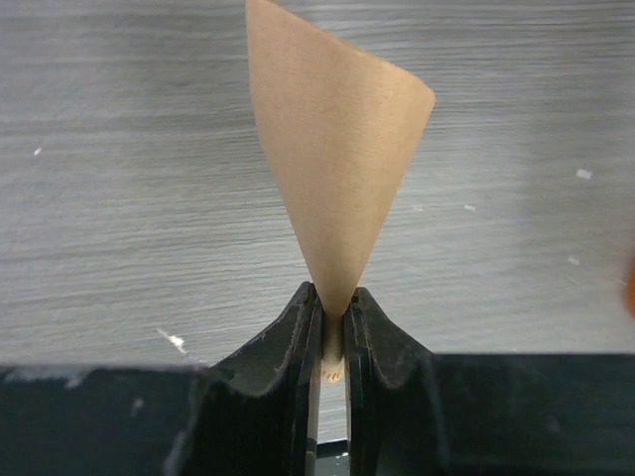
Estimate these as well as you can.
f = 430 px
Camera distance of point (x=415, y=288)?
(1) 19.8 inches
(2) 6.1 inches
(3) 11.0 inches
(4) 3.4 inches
(3)
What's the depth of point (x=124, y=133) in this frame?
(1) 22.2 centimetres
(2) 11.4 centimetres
(1)
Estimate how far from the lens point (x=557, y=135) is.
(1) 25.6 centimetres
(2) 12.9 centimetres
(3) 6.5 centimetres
(1)
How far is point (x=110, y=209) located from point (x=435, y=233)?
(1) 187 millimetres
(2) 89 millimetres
(1)
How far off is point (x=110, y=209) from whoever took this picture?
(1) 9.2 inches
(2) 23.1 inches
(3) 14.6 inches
(1)
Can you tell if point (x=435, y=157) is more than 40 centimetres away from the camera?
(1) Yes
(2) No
(2)
